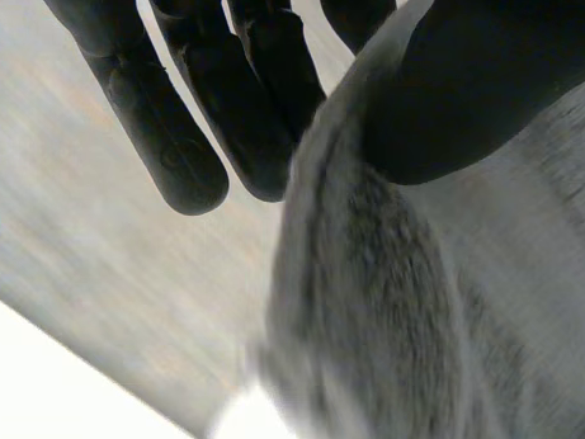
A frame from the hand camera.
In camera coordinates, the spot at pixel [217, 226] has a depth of 28.6in.
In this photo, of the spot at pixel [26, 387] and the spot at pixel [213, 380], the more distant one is the spot at pixel [213, 380].
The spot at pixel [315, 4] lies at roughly 27.4in from the camera.
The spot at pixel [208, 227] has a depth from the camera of 28.5in.
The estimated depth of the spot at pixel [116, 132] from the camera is 26.6in.
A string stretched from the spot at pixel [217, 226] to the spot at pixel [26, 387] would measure 11.8in.
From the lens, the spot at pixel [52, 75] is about 25.5in away.
